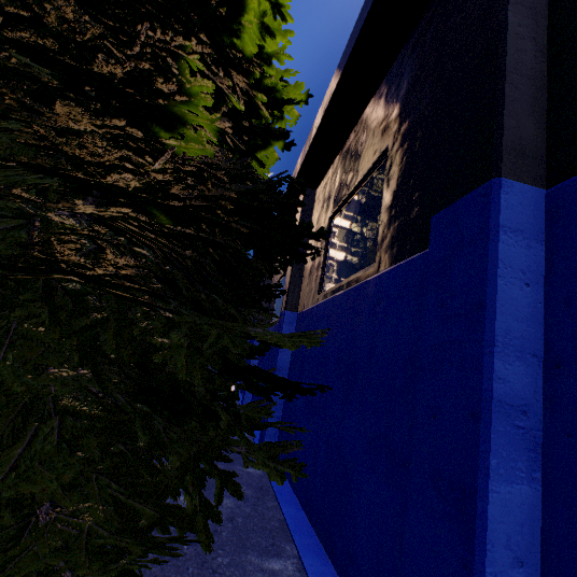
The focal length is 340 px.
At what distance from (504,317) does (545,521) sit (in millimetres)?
1500

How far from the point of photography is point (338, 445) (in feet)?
21.3

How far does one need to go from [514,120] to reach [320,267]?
7646mm

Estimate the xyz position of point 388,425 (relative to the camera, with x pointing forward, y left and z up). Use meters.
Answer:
(4.87, -1.43, -1.96)

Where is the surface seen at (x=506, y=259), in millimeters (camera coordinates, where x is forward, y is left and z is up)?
(2851, -1815, 236)

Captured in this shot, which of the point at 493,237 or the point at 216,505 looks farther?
the point at 216,505

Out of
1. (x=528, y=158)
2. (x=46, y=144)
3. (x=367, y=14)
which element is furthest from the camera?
(x=367, y=14)

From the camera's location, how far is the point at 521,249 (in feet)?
9.51

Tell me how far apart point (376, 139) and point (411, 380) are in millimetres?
5708

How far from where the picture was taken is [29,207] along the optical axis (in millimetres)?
3240

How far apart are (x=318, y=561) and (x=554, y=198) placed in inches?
250

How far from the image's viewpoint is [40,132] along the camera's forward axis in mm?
1801

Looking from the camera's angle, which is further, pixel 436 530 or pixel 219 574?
pixel 219 574

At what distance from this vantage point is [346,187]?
31.4ft

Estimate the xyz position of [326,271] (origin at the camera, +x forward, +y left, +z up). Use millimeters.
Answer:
(10311, -1159, 494)

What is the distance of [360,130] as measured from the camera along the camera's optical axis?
9.32 m

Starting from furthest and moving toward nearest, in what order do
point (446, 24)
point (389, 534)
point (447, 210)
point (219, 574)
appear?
1. point (446, 24)
2. point (219, 574)
3. point (389, 534)
4. point (447, 210)

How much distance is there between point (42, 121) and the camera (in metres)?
3.01

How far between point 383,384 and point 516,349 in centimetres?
273

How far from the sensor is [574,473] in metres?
2.35

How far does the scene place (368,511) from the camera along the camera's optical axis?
16.1ft

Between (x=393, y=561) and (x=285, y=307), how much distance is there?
9.04 metres

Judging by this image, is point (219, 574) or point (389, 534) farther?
point (219, 574)
